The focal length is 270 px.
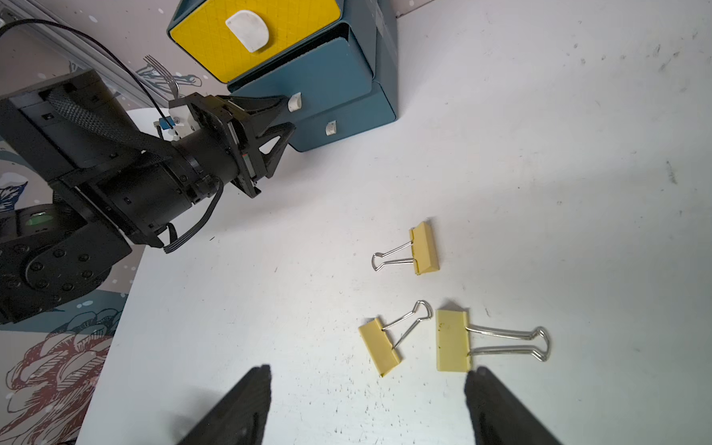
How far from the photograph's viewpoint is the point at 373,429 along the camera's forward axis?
0.884 ft

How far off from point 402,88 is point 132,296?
67.2 cm

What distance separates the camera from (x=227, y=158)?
278 mm

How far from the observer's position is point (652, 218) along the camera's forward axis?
220 millimetres

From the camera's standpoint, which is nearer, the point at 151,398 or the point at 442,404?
the point at 442,404

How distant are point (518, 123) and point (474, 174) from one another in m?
0.07

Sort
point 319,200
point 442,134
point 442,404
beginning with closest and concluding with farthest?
point 442,404
point 442,134
point 319,200

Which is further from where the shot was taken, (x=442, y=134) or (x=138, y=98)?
(x=138, y=98)

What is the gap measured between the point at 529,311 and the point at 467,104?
0.25 metres

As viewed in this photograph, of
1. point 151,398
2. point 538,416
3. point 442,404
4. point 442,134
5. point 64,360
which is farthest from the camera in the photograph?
point 64,360

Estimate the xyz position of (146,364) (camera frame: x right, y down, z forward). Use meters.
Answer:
(-0.368, 0.234, 0.485)

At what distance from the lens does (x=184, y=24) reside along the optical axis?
0.964 feet

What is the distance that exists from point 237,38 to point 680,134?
44.2cm

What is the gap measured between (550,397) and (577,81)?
0.30 metres

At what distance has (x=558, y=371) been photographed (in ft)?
0.71

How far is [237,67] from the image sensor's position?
0.33 metres

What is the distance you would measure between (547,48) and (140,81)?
2.671ft

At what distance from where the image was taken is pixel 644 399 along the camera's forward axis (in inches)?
7.38

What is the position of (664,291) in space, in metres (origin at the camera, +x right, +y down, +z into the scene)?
(0.244, 0.051, 0.202)

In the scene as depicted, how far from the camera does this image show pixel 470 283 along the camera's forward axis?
0.27 m

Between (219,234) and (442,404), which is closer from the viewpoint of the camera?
(442,404)

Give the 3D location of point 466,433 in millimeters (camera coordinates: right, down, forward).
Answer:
(98, 175, 232)

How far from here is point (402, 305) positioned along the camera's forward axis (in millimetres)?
300
